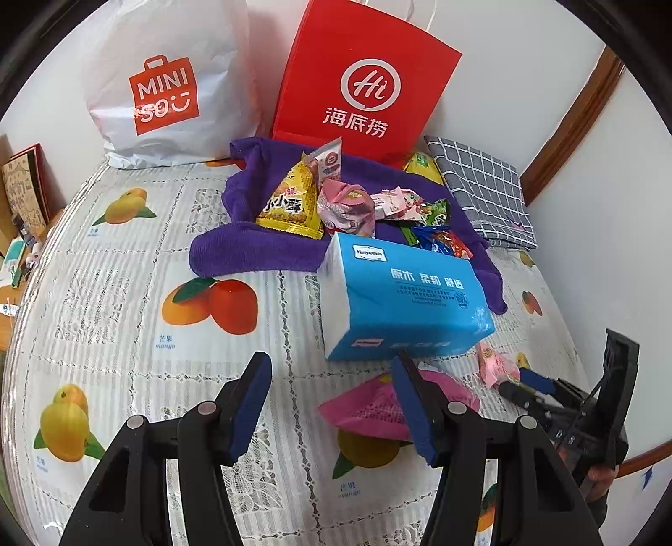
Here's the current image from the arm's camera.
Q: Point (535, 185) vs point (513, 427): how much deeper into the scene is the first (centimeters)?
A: 46.4 centimeters
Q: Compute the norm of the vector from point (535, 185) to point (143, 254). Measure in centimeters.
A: 88.3 centimeters
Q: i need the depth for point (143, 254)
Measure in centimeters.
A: 19.8 centimeters
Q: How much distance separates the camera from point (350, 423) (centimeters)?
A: 14.4 centimeters
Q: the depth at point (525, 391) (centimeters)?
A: 18.4 centimeters
